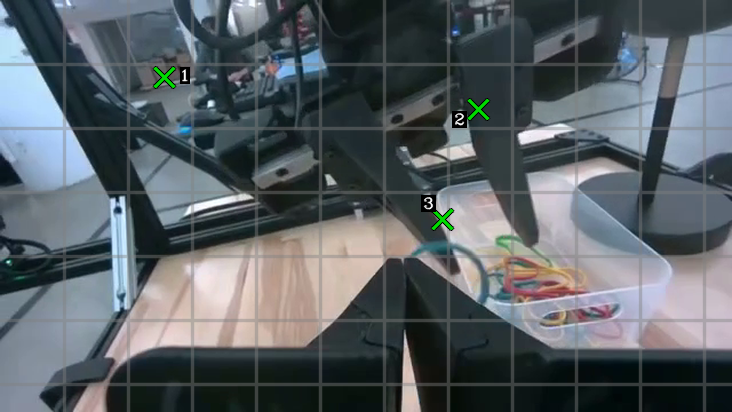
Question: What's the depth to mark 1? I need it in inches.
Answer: 164.8 in

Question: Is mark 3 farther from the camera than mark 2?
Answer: Yep

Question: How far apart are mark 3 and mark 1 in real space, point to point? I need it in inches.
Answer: 182.8 in

